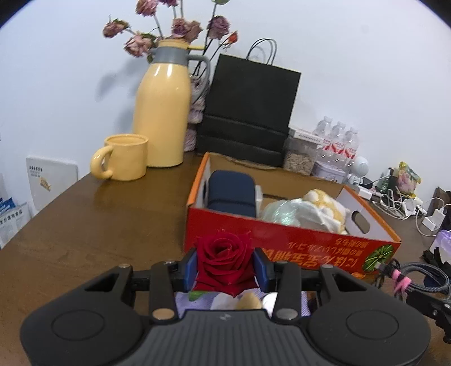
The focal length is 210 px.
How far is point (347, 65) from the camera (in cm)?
55.1
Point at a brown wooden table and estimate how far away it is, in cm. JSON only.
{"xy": [84, 225], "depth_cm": 24.6}
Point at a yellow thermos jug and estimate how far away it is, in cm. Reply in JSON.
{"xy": [163, 113], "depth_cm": 41.8}
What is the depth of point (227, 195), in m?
0.288
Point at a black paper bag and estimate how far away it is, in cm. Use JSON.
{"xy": [248, 113], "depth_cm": 56.7}
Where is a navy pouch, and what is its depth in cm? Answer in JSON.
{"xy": [232, 194], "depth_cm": 29.0}
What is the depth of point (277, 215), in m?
0.269
